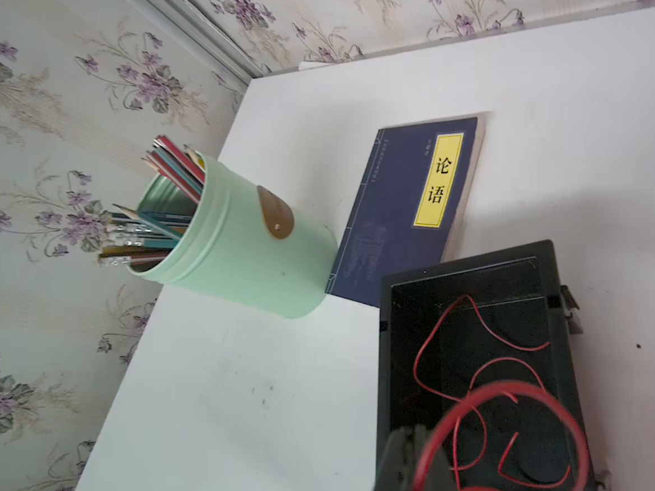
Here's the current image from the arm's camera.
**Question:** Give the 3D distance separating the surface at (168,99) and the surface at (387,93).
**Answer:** Estimated: 38.0 cm.

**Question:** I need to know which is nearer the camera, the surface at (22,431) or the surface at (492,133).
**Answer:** The surface at (492,133) is nearer.

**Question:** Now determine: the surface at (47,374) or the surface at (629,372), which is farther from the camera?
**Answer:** It's the surface at (47,374).

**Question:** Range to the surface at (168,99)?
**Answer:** 65.3 cm.

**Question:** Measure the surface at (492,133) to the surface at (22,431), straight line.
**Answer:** They're about 69.1 cm apart.

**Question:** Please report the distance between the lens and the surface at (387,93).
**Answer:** Maybe 44.5 cm.

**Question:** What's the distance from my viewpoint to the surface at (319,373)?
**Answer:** 37.9 cm or so.

